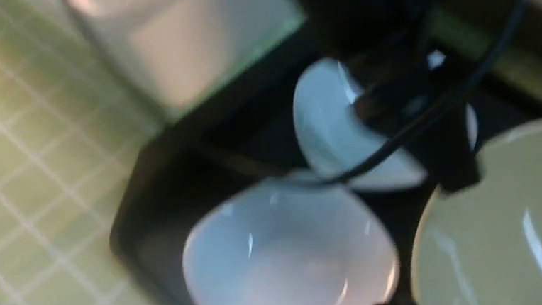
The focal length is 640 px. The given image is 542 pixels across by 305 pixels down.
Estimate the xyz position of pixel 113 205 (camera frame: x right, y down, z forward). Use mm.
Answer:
(-119, 40, 495)

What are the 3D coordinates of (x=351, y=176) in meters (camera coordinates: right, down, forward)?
(0.039, 0.012, 0.308)

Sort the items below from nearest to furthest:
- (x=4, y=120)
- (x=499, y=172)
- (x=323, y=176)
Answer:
(x=499, y=172) → (x=323, y=176) → (x=4, y=120)

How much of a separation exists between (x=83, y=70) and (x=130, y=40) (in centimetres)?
14.6

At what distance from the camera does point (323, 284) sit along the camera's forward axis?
42.1 cm

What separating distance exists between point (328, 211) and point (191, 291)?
0.105 meters

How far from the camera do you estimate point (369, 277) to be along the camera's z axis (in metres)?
0.403

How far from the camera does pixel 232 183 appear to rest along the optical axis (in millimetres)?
488

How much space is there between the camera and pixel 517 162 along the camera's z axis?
376 millimetres

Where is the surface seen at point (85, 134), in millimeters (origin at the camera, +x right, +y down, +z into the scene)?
(-151, -14, 537)

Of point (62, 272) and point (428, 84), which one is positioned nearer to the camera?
point (428, 84)

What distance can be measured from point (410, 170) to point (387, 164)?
18 mm

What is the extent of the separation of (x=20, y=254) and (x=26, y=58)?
0.197 m

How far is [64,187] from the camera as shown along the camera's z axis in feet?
1.676

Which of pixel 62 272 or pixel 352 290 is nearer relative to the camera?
pixel 352 290

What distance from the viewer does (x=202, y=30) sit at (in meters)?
0.487

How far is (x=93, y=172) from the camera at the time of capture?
51.6 cm

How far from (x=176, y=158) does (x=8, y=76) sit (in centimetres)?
20.9

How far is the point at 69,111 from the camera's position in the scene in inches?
21.81

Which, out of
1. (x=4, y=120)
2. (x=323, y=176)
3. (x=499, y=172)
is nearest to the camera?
(x=499, y=172)

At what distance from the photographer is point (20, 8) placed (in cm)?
63.3

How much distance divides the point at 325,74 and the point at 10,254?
271 millimetres
